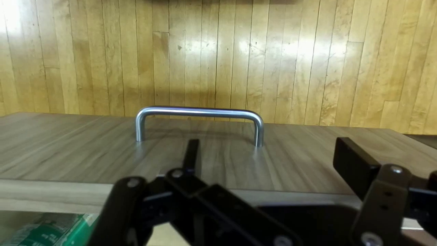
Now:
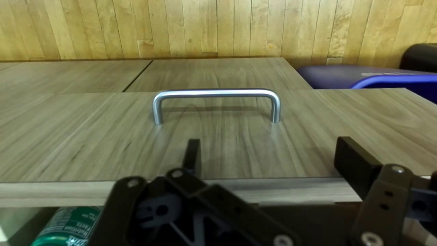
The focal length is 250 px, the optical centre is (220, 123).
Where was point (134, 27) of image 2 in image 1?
[139, 104]
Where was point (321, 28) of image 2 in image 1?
[310, 115]
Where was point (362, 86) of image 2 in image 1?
hidden
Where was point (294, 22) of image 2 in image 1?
[285, 108]
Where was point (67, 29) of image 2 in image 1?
[77, 102]
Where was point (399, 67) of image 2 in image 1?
hidden
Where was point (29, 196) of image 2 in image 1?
out of view
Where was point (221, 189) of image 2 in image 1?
on the gripper
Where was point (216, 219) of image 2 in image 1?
on the gripper
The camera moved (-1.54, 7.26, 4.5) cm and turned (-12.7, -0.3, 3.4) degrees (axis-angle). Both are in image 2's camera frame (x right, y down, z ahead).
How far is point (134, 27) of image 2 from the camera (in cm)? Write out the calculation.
In image 1: (139, 104)
Lens distortion: small
With the camera's turn undone = (139, 104) rotated by (12.7, 0.3, -3.4) degrees = (134, 52)
Disparity in y = 52 − 27 = 25 px
Pixels from centre = 52 − 123 = -71 px
Depth = (focal length × move down − pixels from centre × move ahead) ÷ disparity = (250 × 7.26 − (-71) × 4.5) ÷ 25 = (1815 − (-319.5)) ÷ 25 = 2134.5 ÷ 25 = 85.4 cm
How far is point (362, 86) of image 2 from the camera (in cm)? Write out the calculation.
In image 1: hidden, so can't triangulate
Estimated depth ≈ 45.4 cm
